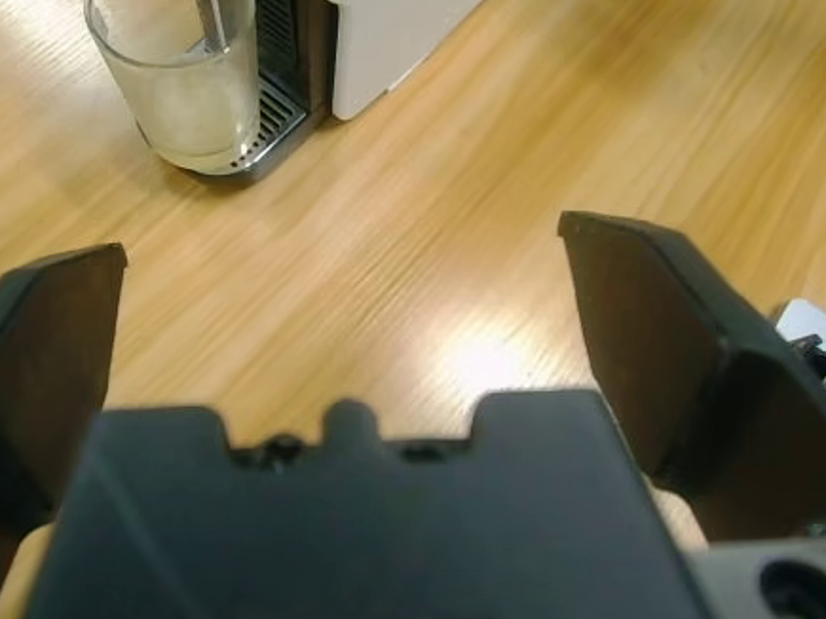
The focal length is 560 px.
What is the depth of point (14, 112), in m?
0.346
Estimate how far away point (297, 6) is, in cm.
26.2
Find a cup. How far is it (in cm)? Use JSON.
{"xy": [166, 4], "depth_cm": 28.5}
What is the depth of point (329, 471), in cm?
5.1
